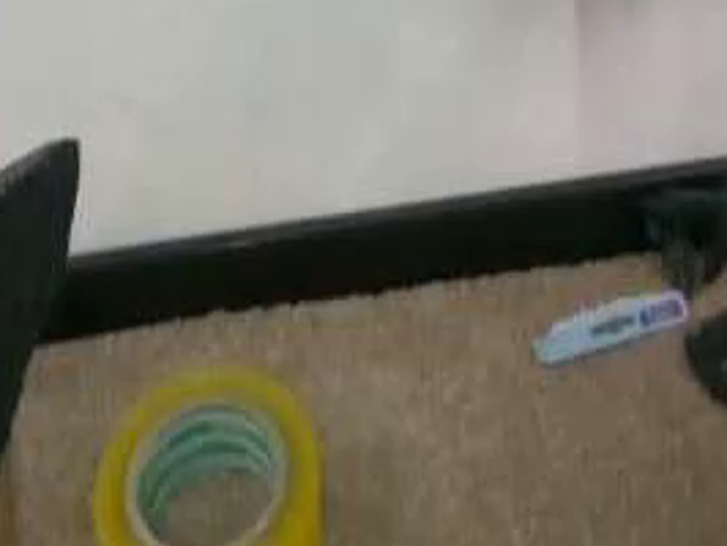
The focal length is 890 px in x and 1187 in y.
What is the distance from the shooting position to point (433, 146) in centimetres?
57.0

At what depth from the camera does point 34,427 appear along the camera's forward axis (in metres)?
0.558

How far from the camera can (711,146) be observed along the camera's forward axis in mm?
602

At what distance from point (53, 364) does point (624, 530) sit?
36.4 cm

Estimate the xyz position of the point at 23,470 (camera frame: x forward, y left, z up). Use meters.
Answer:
(0.541, 0.204, -0.089)

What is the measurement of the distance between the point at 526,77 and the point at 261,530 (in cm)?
26.3

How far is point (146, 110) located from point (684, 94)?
345 millimetres

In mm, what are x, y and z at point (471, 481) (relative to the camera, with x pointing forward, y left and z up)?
(530, -65, -91)

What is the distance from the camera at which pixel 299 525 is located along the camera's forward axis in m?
0.472

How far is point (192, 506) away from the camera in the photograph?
1.703ft

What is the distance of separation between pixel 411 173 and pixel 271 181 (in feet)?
0.298

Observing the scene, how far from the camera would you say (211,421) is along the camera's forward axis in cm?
51.4

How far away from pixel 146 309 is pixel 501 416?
0.238m

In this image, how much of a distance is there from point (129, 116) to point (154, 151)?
24 mm

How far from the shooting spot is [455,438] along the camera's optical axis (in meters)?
0.547

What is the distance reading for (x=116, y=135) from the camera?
0.533 meters

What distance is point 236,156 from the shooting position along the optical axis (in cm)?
55.2

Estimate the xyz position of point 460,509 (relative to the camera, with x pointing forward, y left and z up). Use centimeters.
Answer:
(51.9, -5.7, -10.1)
